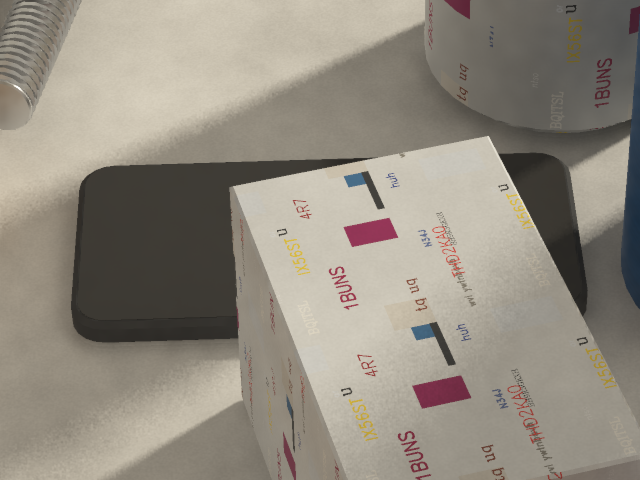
(1) Quick one: depth of the surface at (390, 374)? Tell me briefly.
Solution: The z-distance from the camera to the surface at (390, 374) is 58.8 cm.
(2) Quick one: depth of the surface at (479, 91)? Tell me briefly.
Solution: The z-distance from the camera to the surface at (479, 91) is 76.6 cm.
(3) Quick one: depth of the surface at (281, 66)? Tell me briefly.
Solution: The z-distance from the camera to the surface at (281, 66) is 80.0 cm.
(4) Quick one: depth of the surface at (564, 290)? Tell me briefly.
Solution: The z-distance from the camera to the surface at (564, 290) is 60.8 cm.
(5) Quick one: depth of the surface at (453, 51)? Tell me briefly.
Solution: The z-distance from the camera to the surface at (453, 51) is 76.6 cm.
(6) Quick one: depth of the surface at (444, 147)? Tell me briefly.
Solution: The z-distance from the camera to the surface at (444, 147) is 64.9 cm.
